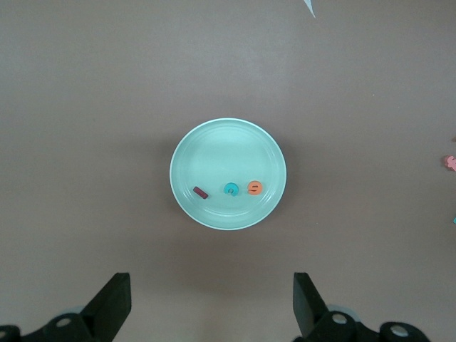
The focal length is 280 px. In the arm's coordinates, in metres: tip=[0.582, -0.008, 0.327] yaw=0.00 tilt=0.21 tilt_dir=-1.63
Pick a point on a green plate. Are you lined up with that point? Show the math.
Green plate: at (224, 151)
Spot straight below the gripper: (226, 153)
Gap right in the image ≈ -0.004 m
Gap up in the image ≈ 0.004 m
Image right, in the arm's axes = (cos(yaw), sin(yaw)) = (cos(0.00), sin(0.00)) = (1.000, 0.000)
Image up, in the arm's axes = (-sin(yaw), cos(yaw)) = (0.000, 1.000)
Move = gap right × image right + gap up × image up = -0.004 × (1.000, 0.000) + 0.004 × (0.000, 1.000) = (-0.004, 0.004) m
New position = tip + move = (0.582, -0.008) + (-0.004, 0.004) = (0.578, -0.004) m
Length of the move = √((-0.004)² + 0.004²) = 0.006 m
Lined up (within 0.02 m)? 0.006 < 0.02, so yes
